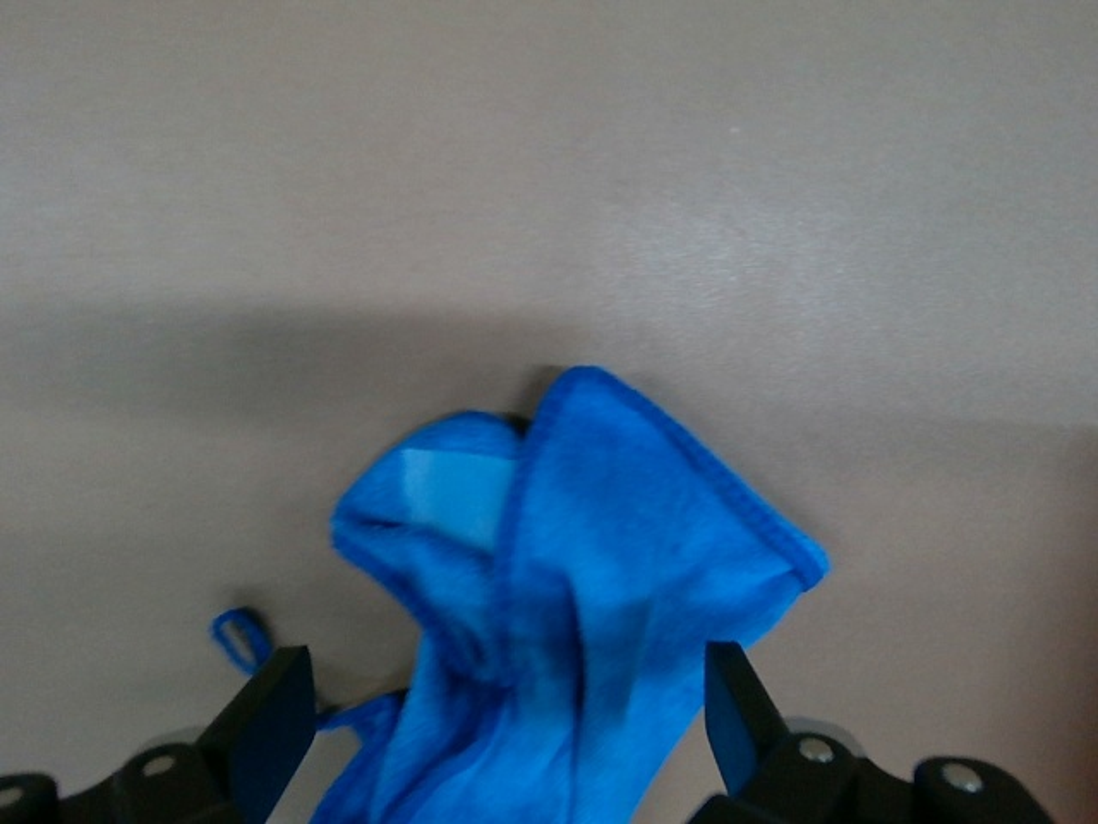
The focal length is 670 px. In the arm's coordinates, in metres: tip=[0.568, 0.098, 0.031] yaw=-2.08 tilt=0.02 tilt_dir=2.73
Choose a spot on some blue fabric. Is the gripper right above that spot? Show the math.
Blue fabric: at (570, 558)
Spot straight below the gripper: (511, 632)
Gap right in the image: about 0.016 m
Gap up in the image: about 0.019 m
Image right, in the arm's axes = (cos(yaw), sin(yaw)) = (cos(-2.08), sin(-2.08)) = (-0.487, -0.873)
Image up, in the arm's axes = (-sin(yaw), cos(yaw)) = (0.873, -0.487)
Move = gap right * image right + gap up * image up = 0.016 * (-0.487, -0.873) + 0.019 * (0.873, -0.487) = (0.009, -0.023) m
New position = tip + move = (0.568, 0.098) + (0.009, -0.023) = (0.577, 0.075) m
Length of the move = sqrt(0.009^2 + (-0.023)^2) = 0.025 m
Lined up (within 0.02 m)? 0.025 >= 0.02, so no
